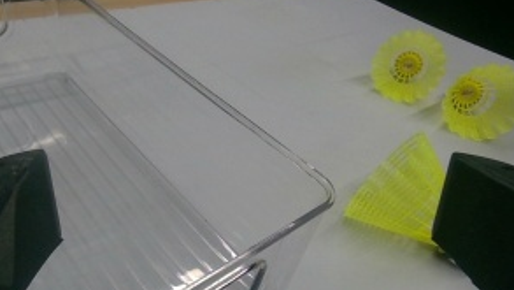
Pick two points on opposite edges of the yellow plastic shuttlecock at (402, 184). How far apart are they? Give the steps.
True size ≈ 6.0 cm
Opposite edges: (389, 229), (419, 133)
Apparent size = √((419 - 389)² + (229 - 133)²) = 101 px
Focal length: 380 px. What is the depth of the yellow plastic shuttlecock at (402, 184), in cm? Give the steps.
Distance from the camera = focal length · true size / apparent size = 380 · 6.0 / 101 = 22.6 cm
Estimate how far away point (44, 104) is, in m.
0.276
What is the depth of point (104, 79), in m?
0.256
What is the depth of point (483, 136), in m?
0.336
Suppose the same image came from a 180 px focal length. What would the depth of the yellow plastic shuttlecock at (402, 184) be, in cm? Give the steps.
Distance from the camera = focal length · true size / apparent size = 180 · 6.0 / 101 = 10.7 cm
